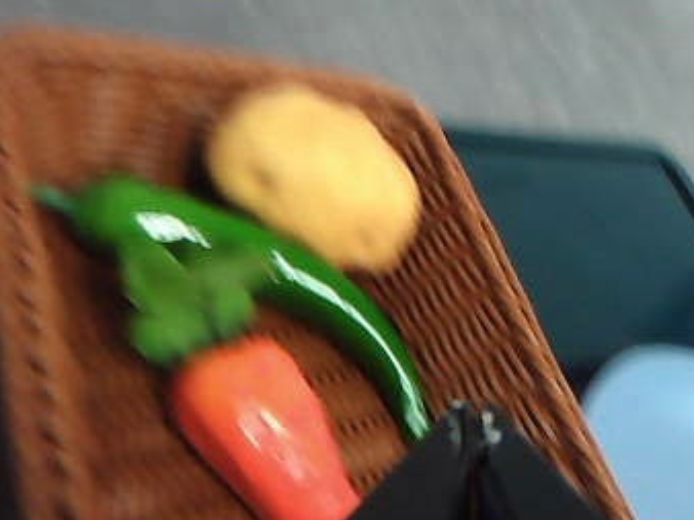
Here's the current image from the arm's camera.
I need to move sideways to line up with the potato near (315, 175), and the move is 6 cm to the left.
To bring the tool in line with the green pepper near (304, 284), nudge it left.
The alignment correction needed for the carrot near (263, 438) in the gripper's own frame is 7 cm to the left and 9 cm down.
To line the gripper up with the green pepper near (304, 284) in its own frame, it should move 6 cm to the left and 6 cm down.
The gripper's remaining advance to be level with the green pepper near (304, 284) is 21 cm.
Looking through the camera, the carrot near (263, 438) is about 29 cm away.
